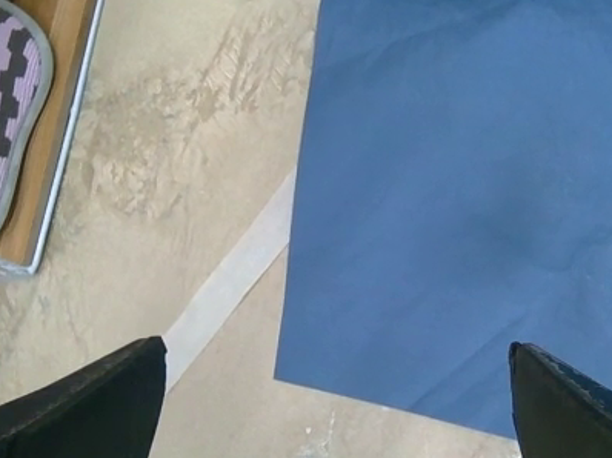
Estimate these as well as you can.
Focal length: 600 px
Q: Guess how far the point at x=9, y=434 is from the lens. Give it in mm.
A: It's roughly 89 mm from the lens.
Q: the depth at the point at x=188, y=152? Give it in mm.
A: The camera is 374 mm from the point at x=188, y=152.
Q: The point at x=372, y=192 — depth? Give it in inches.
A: Depth: 13.1 in.
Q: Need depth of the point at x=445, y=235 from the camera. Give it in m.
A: I'd say 0.320 m.
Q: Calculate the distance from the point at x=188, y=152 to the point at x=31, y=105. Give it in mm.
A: Estimated: 100 mm.
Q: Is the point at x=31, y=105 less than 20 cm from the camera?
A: nope
